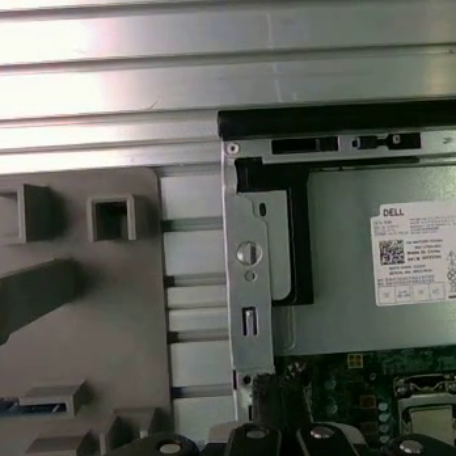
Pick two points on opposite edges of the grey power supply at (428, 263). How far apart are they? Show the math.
Real size: about 7.7 cm
Edges: (421, 161), (434, 344)
Size in pixels = sqrt((434 - 421)^2 + (344 - 161)^2) = 183 px
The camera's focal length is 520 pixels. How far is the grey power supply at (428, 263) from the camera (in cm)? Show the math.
Depth = focal length * real size / size in pixels = 520 * 7.7 / 183 = 21.9 cm
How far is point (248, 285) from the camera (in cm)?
20.3
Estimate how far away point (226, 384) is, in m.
0.369
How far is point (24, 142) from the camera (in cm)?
37.3
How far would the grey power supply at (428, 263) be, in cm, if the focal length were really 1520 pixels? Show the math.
Depth = focal length * real size / size in pixels = 1520 * 7.7 / 183 = 64.0 cm
